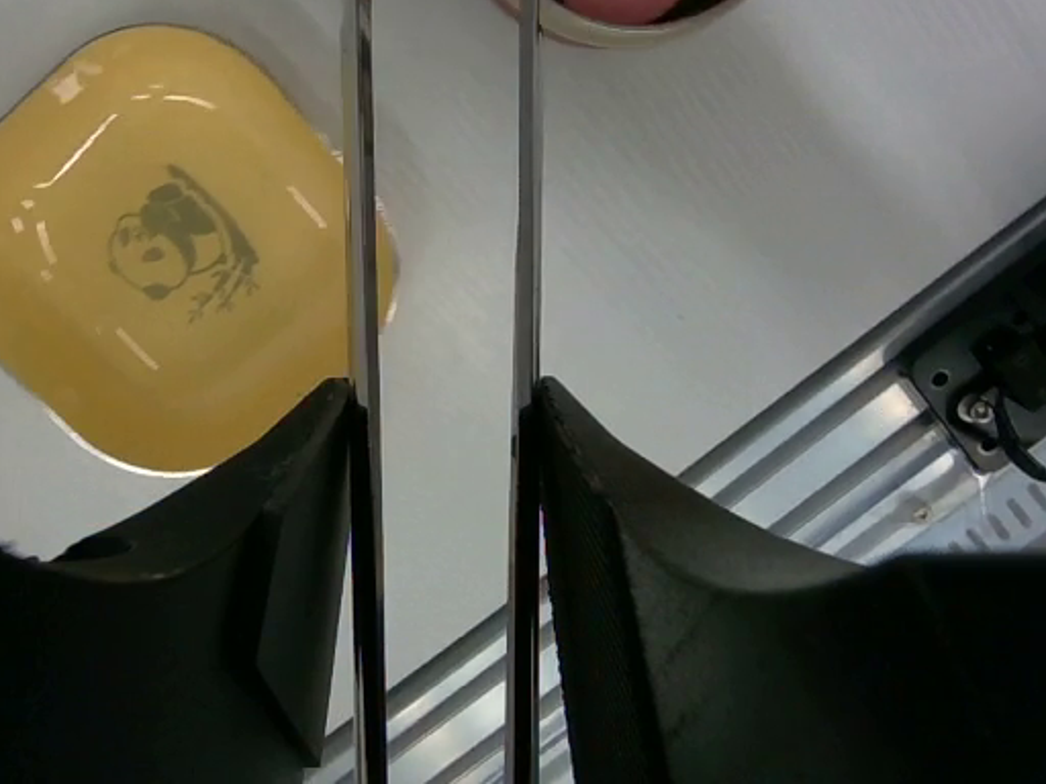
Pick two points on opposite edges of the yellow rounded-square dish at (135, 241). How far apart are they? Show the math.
Actual span ≈ 14.0 cm
Opposite edges: (20, 381), (308, 124)
Span in the image = √((308 − 20)² + (381 − 124)²) = 386 px
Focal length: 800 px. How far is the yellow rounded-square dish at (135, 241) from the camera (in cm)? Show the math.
Depth = focal length × actual span ÷ span in the image = 800 × 14.0 ÷ 386 = 29.0 cm
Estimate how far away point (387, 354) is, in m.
0.328
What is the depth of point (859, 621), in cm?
3.7
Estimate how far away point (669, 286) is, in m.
0.327
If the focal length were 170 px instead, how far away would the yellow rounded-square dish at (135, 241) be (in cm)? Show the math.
Depth = focal length × actual span ÷ span in the image = 170 × 14.0 ÷ 386 = 6.2 cm
